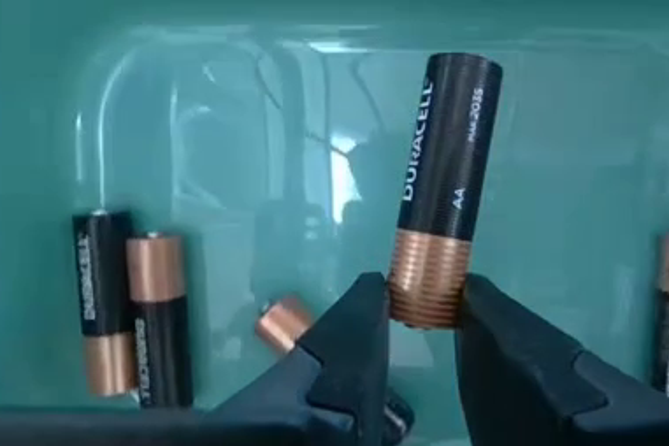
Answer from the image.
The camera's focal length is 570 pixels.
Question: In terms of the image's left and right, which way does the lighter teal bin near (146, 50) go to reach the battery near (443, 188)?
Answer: right

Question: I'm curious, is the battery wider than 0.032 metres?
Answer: no

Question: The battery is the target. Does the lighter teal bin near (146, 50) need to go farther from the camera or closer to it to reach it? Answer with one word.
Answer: closer

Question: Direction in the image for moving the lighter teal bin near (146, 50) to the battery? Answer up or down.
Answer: down

